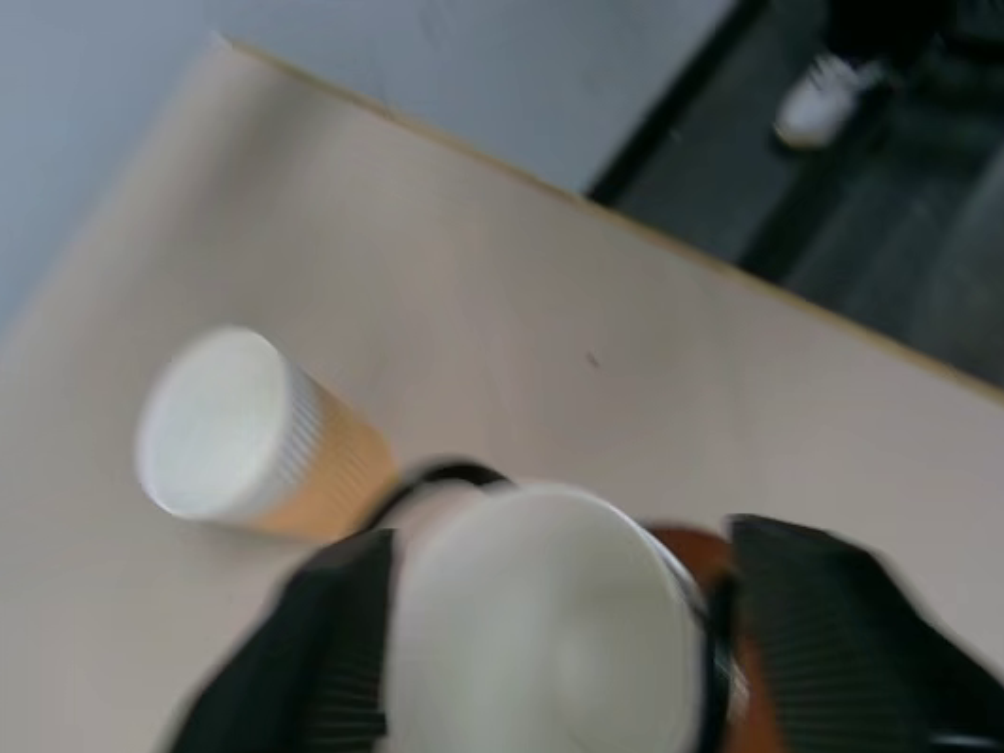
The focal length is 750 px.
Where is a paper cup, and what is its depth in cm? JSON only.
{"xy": [244, 444], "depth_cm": 26.2}
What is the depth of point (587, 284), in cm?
29.7
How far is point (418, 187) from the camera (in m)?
0.356
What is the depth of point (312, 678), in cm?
7.0
